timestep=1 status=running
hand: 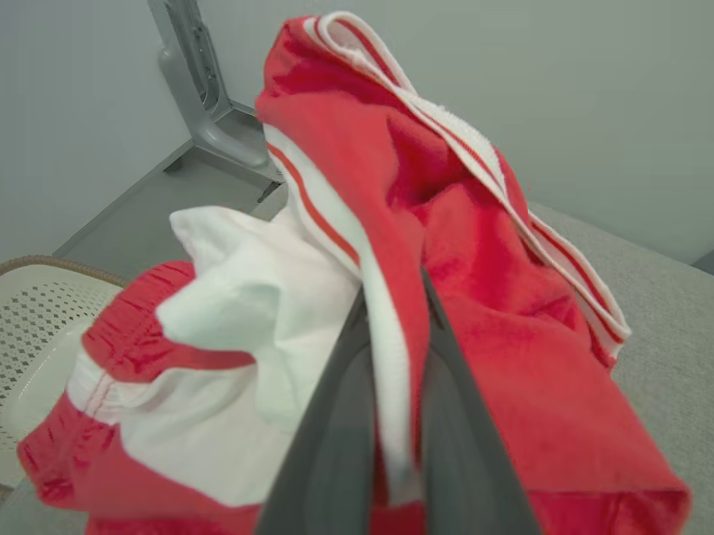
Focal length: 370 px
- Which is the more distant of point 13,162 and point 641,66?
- Point 13,162
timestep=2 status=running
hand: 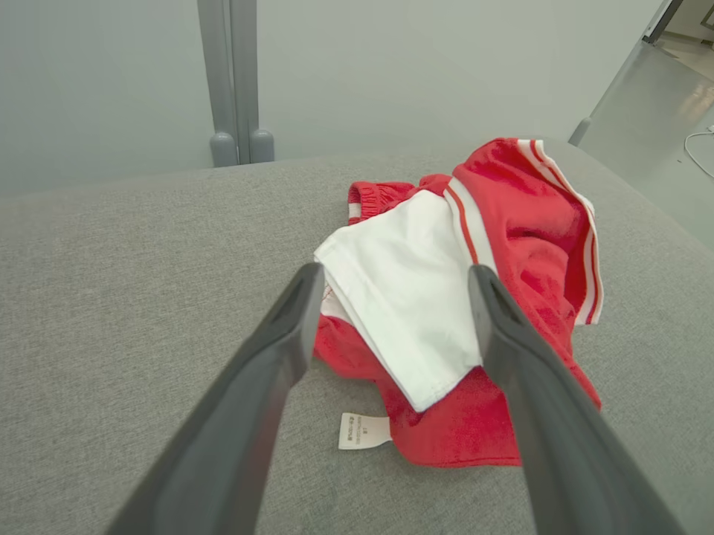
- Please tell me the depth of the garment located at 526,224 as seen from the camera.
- 0.202m
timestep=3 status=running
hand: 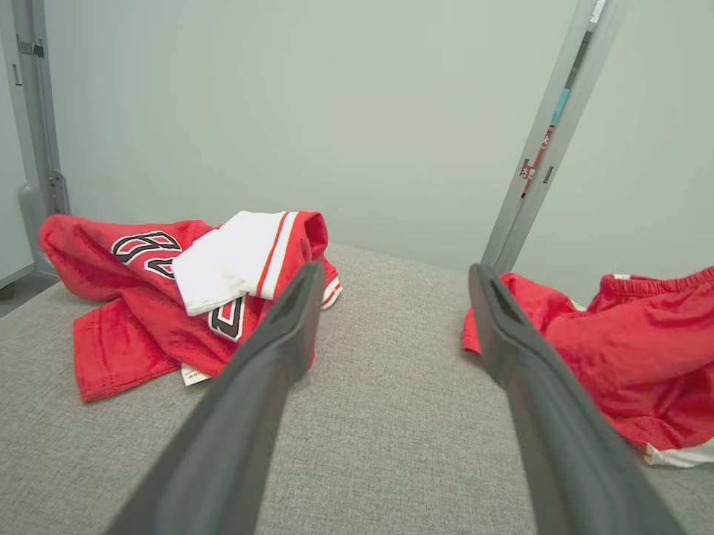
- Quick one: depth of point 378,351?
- 0.314m
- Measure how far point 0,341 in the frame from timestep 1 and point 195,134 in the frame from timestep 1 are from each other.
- 0.451m
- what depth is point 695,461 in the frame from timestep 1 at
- 0.186m
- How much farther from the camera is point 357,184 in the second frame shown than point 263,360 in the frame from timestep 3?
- 0.258m
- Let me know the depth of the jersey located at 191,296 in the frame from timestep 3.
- 0.251m
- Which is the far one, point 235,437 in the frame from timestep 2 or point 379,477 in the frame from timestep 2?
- Point 379,477 in the frame from timestep 2
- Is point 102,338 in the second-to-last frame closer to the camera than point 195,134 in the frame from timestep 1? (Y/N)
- Y
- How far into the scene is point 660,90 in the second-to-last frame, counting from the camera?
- 2.313m
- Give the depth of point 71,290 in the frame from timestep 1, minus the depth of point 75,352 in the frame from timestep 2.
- 0.311m
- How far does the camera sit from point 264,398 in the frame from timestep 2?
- 0.070m
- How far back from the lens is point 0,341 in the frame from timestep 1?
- 0.519m
